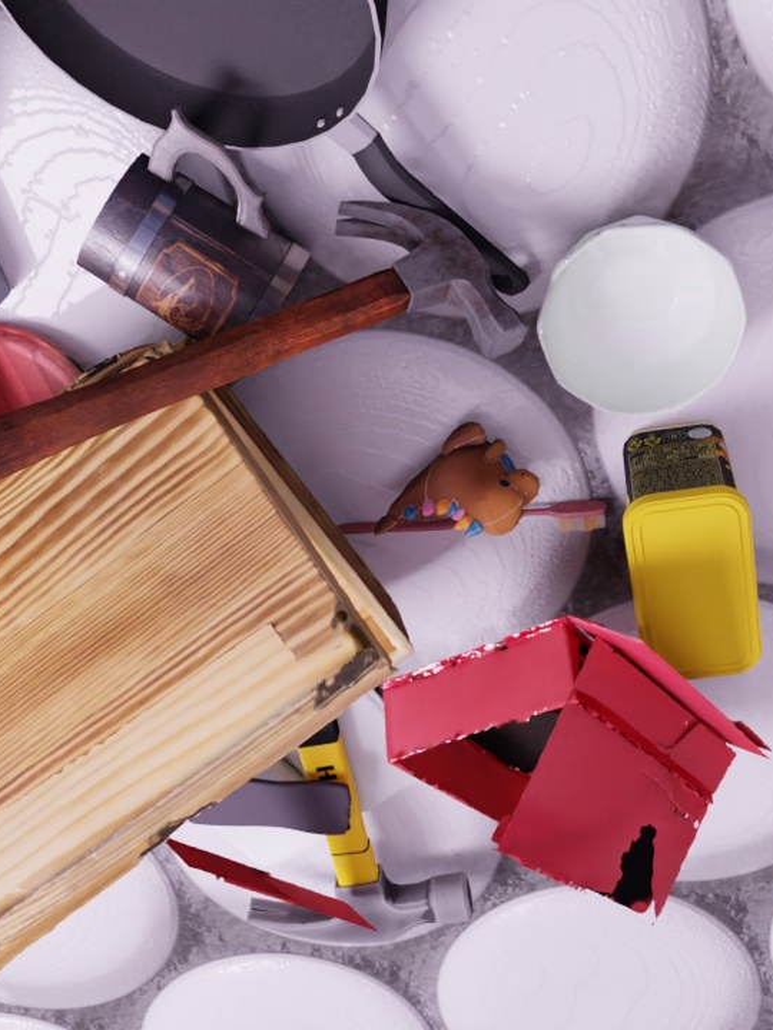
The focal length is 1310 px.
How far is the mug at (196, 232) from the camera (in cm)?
74.1
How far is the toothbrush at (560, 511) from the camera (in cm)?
87.1
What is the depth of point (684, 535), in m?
0.784
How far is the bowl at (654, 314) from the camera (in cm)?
76.0
